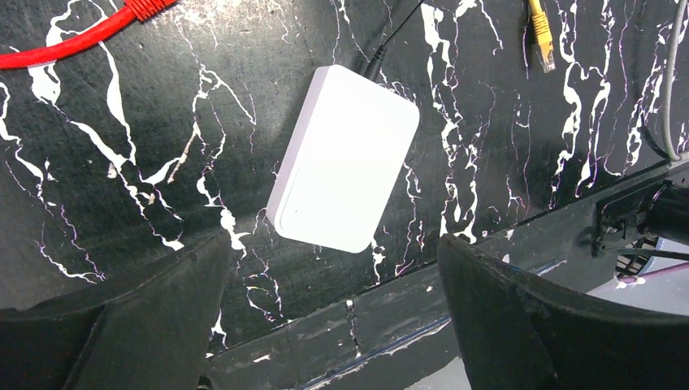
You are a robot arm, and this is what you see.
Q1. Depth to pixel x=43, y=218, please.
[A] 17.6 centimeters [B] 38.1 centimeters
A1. A

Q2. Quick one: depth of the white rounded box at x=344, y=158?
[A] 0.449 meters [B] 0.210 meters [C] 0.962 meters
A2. B

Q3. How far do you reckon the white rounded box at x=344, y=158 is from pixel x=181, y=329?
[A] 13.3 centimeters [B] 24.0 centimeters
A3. A

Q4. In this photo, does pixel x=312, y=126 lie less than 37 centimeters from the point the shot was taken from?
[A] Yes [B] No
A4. A

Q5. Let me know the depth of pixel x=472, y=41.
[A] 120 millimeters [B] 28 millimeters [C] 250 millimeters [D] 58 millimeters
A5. C

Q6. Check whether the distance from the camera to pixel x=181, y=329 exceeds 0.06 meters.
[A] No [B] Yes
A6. B

